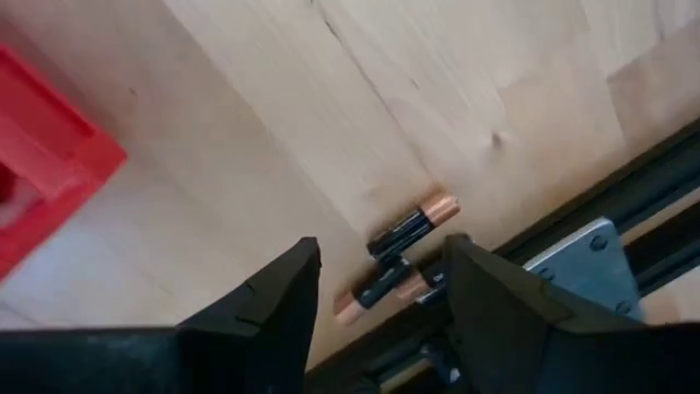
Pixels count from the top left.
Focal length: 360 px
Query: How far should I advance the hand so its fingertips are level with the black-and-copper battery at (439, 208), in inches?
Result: 2.7
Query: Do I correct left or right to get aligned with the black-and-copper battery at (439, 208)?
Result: right
